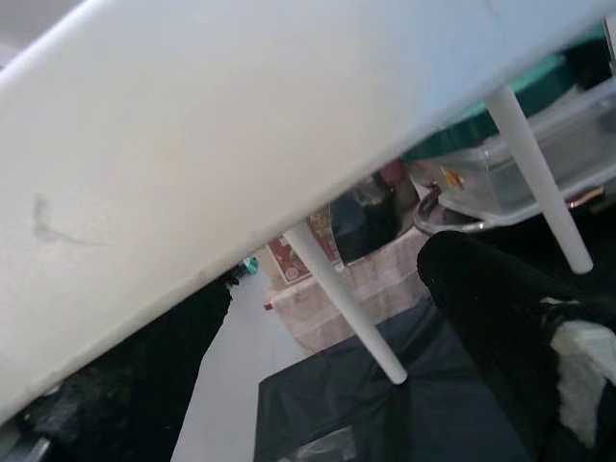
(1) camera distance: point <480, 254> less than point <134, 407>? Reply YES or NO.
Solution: NO
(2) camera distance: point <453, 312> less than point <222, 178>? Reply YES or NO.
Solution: NO
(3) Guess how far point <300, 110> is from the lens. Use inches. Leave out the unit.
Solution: 2.4
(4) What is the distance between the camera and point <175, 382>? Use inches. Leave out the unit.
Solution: 2.8
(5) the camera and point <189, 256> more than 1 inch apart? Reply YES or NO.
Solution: YES
